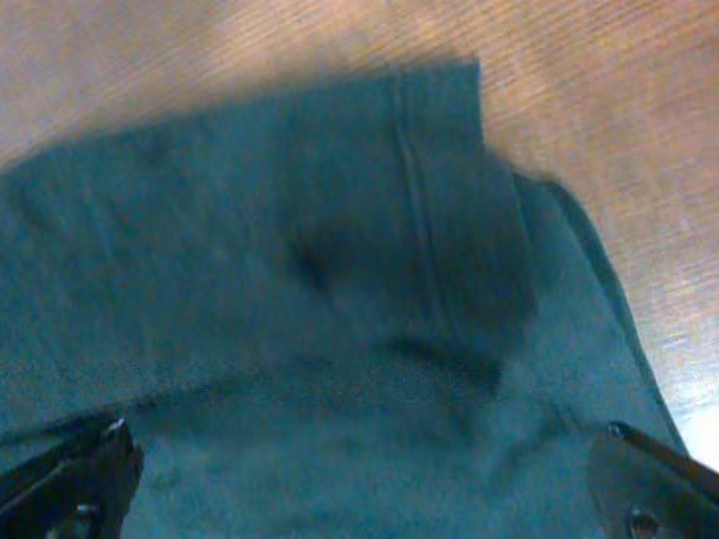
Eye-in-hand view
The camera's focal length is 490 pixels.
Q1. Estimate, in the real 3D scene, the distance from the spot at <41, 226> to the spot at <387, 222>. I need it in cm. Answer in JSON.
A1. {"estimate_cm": 11.6}

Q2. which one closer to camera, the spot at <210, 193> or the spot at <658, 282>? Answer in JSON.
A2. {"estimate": "spot at <658, 282>"}

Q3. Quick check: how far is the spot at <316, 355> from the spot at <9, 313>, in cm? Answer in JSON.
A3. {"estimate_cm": 11.0}

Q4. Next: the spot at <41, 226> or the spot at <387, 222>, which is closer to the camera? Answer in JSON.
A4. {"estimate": "spot at <387, 222>"}

